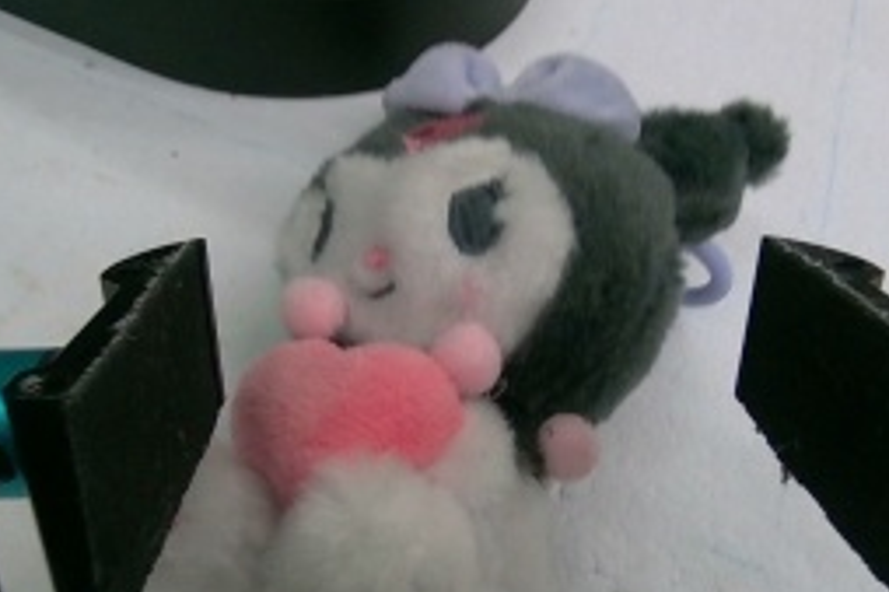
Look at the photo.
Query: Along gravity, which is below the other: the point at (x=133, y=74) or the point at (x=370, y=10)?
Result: the point at (x=133, y=74)
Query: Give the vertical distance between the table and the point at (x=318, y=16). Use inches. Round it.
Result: about 1in
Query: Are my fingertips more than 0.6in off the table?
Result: yes
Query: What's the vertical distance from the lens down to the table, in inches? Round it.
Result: about 5in
